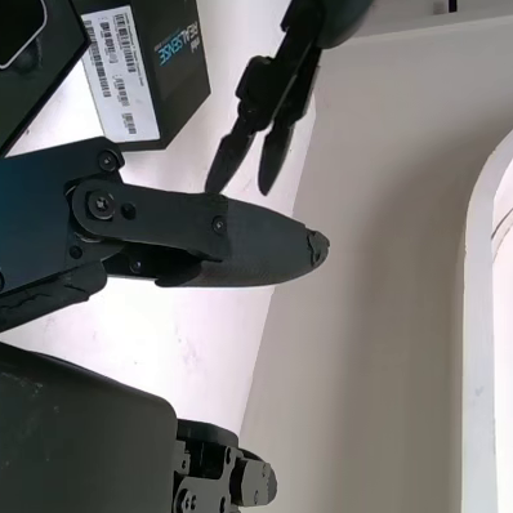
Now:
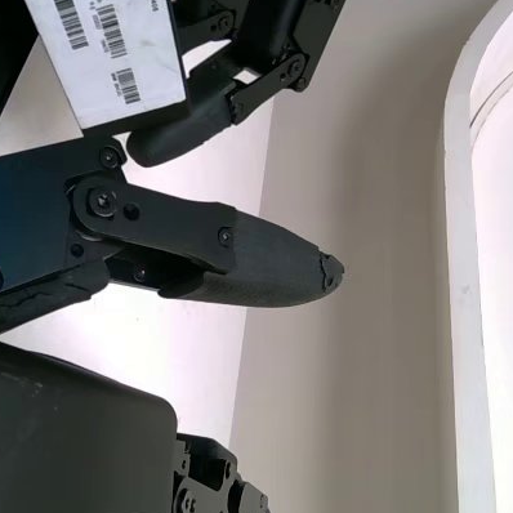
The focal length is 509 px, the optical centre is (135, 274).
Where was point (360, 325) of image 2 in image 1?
[367, 417]
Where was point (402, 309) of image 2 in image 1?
[413, 407]
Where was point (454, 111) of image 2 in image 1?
[477, 214]
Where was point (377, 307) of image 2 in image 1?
[386, 400]
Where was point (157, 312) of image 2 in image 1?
[157, 363]
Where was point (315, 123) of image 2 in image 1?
[340, 211]
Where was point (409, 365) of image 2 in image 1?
[415, 466]
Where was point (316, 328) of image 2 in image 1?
[321, 413]
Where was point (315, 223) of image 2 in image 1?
[330, 307]
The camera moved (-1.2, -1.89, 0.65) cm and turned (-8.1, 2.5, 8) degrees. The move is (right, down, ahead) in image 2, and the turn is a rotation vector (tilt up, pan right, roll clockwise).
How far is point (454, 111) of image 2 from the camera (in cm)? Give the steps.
Match in image 1: (477, 214)
Lens distortion: small
With the camera's turn undone = (477, 214) rotated by (8.1, -2.5, -8) degrees = (440, 96)
Shift in y = 96 - 111 = -15 px
Pixels from centre = 96 - 274 = -178 px
Depth = (focal length · move down - pixels from centre · move ahead) / shift = (509 · (-1.89) - (-178) · 0.65) / (-15) = (-962.01 - (-115.7)) / (-15) = -846.31 / (-15) = 56.4 cm
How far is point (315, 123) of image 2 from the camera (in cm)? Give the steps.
Match in image 1: (340, 211)
Lens distortion: small
With the camera's turn undone = (340, 211) rotated by (8.1, -2.5, -8) degrees = (305, 111)
Shift in y = 111 - 123 = -12 px
Pixels from centre = 111 - 274 = -163 px
Depth = (focal length · move down - pixels from centre · move ahead) / shift = (509 · (-1.89) - (-163) · 0.65) / (-12) = (-962.01 - (-105.95)) / (-12) = -856.06 / (-12) = 71.3 cm
